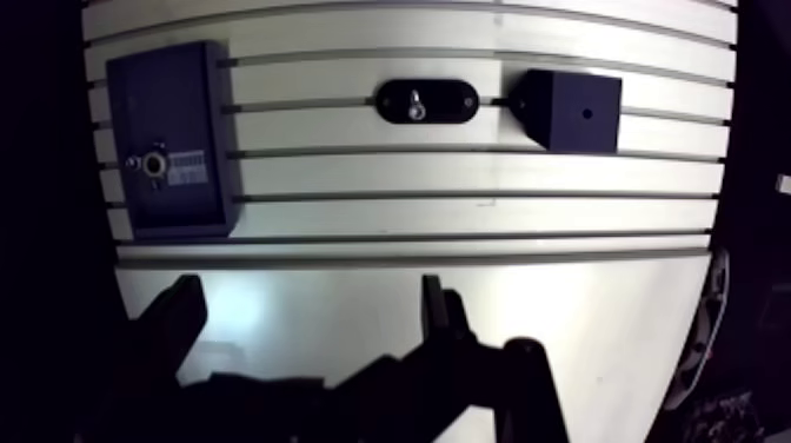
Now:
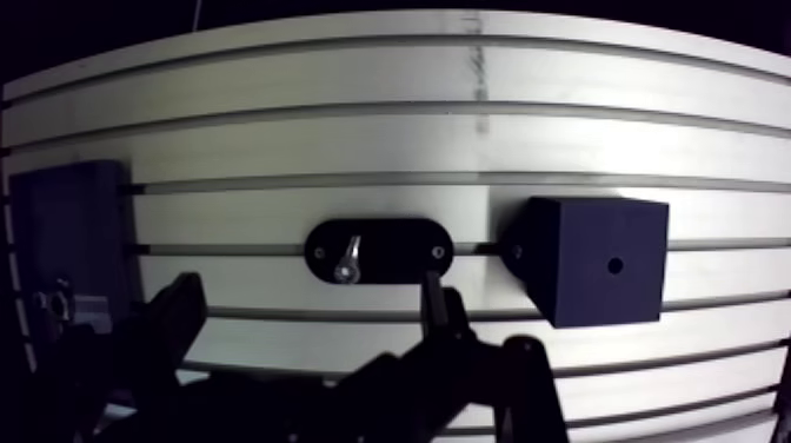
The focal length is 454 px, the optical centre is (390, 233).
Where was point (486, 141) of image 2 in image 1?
[500, 30]
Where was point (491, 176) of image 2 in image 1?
[502, 54]
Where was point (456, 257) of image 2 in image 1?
[480, 106]
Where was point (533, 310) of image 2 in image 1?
[532, 144]
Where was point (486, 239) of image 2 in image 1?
[500, 95]
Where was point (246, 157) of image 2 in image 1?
[329, 36]
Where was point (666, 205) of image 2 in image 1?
[620, 80]
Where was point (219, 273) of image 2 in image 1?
[305, 122]
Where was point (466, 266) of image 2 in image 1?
[486, 113]
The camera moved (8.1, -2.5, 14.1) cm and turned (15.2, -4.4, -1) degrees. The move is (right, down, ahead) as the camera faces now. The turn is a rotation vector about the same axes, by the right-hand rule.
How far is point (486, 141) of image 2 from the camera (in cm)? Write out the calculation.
Same point in image 1: (500, 30)
Lens distortion: too large to triangulate
Estimated depth ≈ 30.6 cm
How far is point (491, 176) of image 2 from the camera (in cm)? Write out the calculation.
Same point in image 1: (502, 54)
Lens distortion: too large to triangulate
Estimated depth ≈ 31.6 cm
